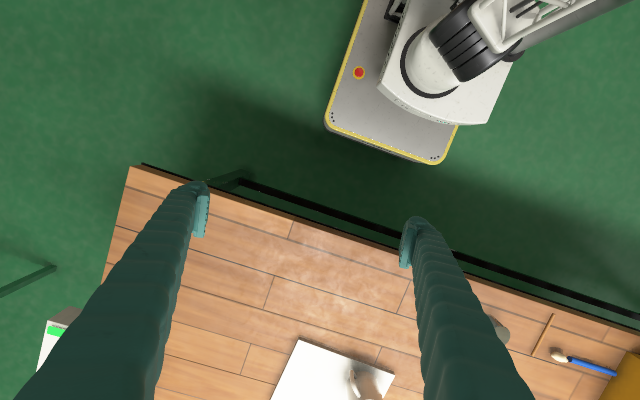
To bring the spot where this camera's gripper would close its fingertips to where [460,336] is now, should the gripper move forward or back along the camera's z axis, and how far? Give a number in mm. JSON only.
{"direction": "back", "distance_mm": 199}

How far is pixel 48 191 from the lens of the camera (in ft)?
4.78

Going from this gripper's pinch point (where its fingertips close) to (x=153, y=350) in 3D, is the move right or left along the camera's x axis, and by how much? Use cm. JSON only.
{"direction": "left", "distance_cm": 3.0}

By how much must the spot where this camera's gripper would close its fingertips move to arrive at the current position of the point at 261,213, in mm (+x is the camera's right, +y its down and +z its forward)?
(-128, 11, 422)

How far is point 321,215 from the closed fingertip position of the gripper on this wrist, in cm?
121.9

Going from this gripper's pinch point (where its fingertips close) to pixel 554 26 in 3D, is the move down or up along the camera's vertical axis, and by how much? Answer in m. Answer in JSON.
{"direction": "up", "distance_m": 0.433}

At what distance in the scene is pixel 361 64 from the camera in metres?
1.13

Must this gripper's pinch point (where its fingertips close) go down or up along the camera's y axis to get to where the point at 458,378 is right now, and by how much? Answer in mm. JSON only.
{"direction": "down", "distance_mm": 28}

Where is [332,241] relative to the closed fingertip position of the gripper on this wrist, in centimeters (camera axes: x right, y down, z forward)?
(4.4, 8.1, 44.0)

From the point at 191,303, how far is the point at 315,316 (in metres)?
0.32

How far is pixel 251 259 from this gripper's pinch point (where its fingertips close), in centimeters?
48.6

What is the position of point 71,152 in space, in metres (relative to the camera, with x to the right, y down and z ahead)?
(-1.183, -0.226, 1.428)

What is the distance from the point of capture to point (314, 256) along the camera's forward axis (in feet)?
2.45

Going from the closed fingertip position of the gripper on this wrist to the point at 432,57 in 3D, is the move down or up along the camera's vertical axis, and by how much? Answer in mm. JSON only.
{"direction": "up", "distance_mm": 394}

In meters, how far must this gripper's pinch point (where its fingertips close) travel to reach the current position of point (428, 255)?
0.14

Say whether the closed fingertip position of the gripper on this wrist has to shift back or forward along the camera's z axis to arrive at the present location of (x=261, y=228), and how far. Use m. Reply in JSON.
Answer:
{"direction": "forward", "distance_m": 0.429}

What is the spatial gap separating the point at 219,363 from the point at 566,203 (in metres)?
1.76

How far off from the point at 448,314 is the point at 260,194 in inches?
55.81

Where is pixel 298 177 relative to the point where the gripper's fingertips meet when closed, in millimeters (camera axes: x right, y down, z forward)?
(-93, -133, 1180)

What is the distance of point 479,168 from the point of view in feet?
4.93
